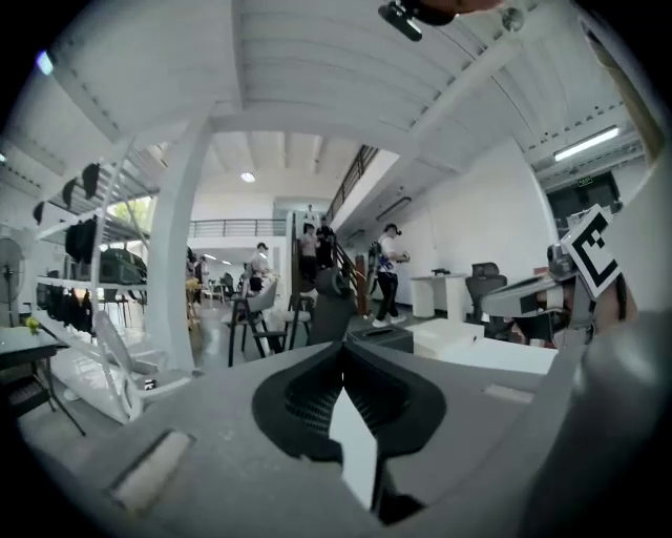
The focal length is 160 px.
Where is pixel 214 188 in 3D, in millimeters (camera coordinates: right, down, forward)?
(-4751, -2869, 4832)

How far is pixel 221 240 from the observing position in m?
4.765

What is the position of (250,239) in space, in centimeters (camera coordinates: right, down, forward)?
(-309.3, -85.2, 511.0)

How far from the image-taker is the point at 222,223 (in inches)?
193.11

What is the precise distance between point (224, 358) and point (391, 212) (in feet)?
12.104

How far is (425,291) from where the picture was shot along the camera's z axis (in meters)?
2.554

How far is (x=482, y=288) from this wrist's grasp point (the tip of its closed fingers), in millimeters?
2064

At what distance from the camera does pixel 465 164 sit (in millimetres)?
1951

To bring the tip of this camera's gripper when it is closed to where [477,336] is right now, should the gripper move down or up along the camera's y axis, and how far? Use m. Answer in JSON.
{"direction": "down", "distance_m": 0.228}

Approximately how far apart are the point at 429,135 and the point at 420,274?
8.420ft

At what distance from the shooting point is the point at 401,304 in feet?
12.549

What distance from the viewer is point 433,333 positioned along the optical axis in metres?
0.527

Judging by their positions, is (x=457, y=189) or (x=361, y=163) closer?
(x=457, y=189)

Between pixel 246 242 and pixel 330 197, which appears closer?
pixel 246 242

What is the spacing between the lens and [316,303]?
116.1cm

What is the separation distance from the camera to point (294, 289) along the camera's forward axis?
2.864m

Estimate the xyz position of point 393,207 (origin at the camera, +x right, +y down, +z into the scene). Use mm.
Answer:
(1095, -1121, 2992)

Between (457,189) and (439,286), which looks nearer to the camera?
(457,189)

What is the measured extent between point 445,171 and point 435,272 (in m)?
1.826

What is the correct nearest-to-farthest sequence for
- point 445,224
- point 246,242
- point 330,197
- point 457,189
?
point 457,189, point 445,224, point 246,242, point 330,197

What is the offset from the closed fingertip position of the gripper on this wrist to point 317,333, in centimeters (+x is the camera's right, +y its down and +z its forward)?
(-14.3, 39.8, 85.1)

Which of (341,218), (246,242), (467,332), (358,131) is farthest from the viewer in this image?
(246,242)

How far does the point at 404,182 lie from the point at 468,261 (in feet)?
5.989

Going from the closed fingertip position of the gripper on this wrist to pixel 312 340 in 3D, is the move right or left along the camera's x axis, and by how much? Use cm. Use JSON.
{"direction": "left", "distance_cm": 18.4}

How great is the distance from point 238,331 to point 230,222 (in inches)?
178.45

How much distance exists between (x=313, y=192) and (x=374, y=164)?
4.150m

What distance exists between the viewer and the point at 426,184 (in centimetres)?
272.7
